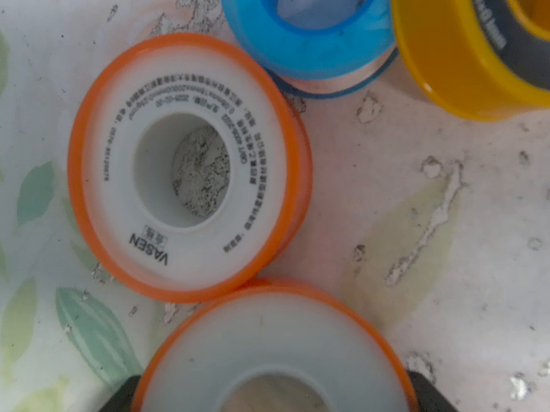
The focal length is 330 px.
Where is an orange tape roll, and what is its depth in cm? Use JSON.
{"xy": [182, 84], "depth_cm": 9.4}
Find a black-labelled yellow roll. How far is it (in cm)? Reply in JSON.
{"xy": [493, 10], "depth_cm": 6.7}
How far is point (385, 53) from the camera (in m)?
0.088
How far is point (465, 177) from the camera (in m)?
0.098
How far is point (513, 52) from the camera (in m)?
0.068
